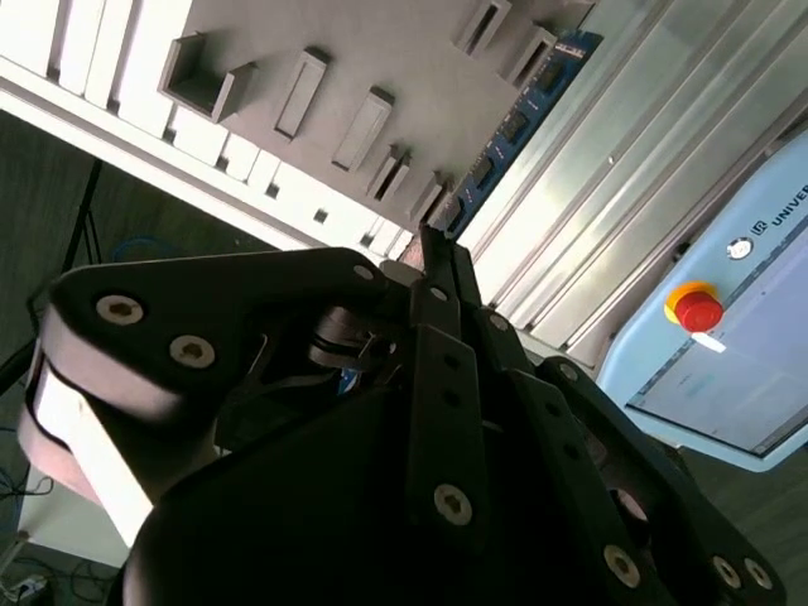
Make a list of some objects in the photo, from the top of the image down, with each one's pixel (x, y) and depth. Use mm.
- grey slotted fixture plate: [446, 102]; 327 mm
- grey slotted fixture plate: [677, 104]; 329 mm

